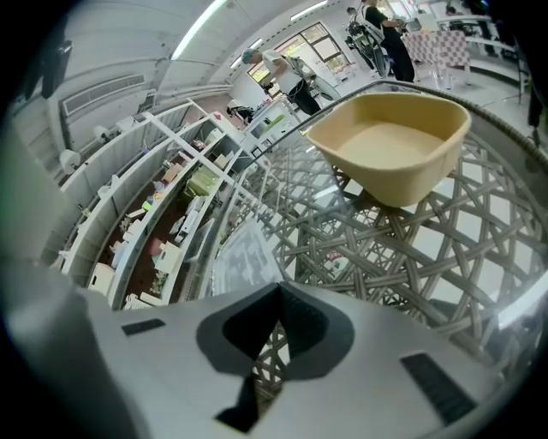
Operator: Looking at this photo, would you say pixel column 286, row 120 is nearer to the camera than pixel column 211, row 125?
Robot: yes
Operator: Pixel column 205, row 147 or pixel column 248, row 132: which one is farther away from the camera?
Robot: pixel column 205, row 147
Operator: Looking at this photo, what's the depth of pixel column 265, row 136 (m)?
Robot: 1.44 m
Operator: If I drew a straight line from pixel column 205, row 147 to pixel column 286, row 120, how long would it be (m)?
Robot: 1.25 m
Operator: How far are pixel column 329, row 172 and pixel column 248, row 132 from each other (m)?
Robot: 1.56 m
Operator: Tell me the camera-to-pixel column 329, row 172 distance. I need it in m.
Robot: 0.18 m
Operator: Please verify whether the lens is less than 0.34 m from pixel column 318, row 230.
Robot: yes
